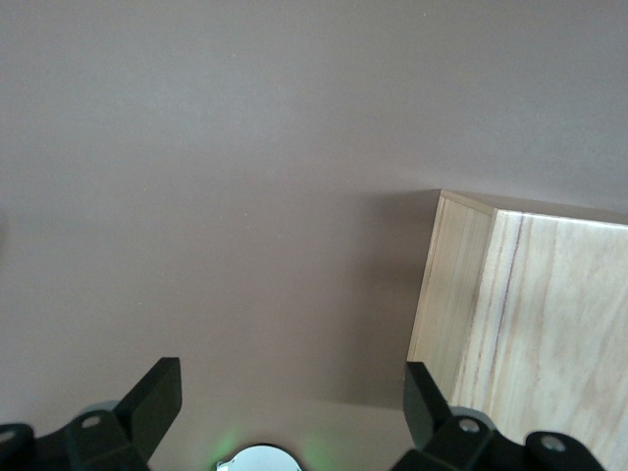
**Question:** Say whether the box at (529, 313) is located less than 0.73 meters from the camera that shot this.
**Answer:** Yes

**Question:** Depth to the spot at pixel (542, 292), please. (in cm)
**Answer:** Looks like 42.4 centimeters.

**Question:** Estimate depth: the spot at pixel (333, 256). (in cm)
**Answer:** It's about 64.1 centimeters away.

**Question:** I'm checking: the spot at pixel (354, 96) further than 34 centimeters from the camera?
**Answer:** Yes

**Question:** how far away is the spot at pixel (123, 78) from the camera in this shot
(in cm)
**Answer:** Close to 58.7 centimeters.

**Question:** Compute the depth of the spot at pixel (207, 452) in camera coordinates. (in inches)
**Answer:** Roughly 29.0 inches.

